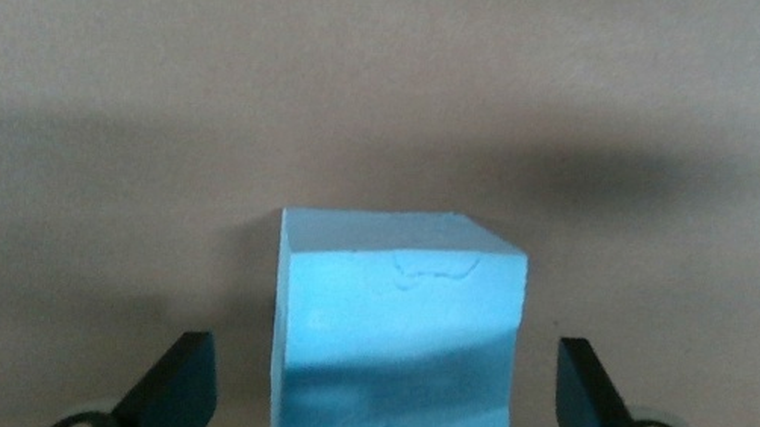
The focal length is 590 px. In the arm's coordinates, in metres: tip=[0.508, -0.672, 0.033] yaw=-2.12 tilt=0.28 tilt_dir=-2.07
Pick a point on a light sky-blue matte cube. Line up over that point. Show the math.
Light sky-blue matte cube: pixel (397, 342)
Spot straight below the gripper: (387, 372)
Error right in the image ≈ -0.002 m
Error up in the image ≈ 0.019 m
Image right, in the arm's axes = (cos(yaw), sin(yaw)) = (cos(-2.12), sin(-2.12)) = (-0.522, -0.853)
Image up, in the arm's axes = (-sin(yaw), cos(yaw)) = (0.853, -0.522)
Move = error right × image right + error up × image up = -0.002 × (-0.522, -0.853) + 0.019 × (0.853, -0.522) = (0.017, -0.008) m
Target = tip + move = (0.508, -0.672) + (0.017, -0.008) = (0.525, -0.680) m
Length of the move = √(0.017² + (-0.008)²) = 0.019 m
Lined up already (within 0.02 m)? 0.019 < 0.02, so yes
